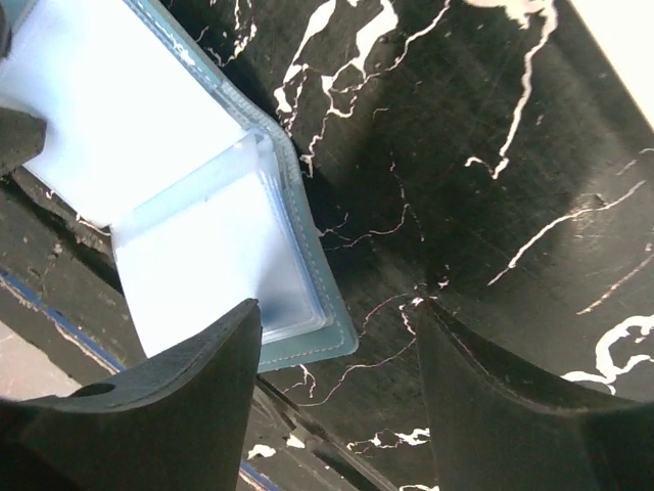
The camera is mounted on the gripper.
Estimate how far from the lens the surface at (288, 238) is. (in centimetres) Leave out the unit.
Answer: 14.6
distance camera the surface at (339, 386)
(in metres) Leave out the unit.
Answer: 0.209
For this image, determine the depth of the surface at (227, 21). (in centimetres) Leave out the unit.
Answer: 13.6
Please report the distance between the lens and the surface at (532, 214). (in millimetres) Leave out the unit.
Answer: 130
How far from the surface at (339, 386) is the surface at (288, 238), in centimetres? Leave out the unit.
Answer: 9.5
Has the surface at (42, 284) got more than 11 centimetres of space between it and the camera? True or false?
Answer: True.
